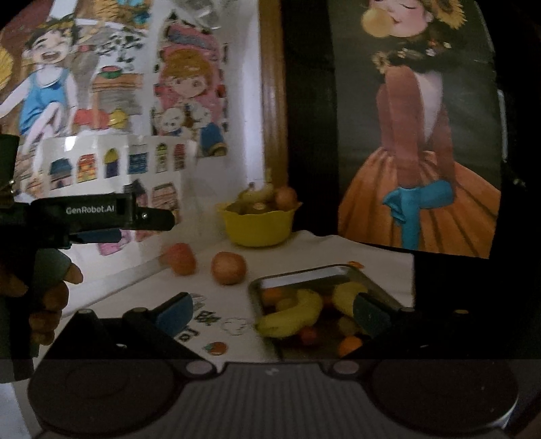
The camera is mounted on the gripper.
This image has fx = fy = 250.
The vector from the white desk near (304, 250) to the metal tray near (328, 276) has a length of 6 inches.
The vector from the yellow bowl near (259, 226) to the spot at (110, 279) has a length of 14 inches.
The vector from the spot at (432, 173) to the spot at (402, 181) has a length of 5 inches.
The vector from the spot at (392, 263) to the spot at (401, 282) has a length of 3 inches.
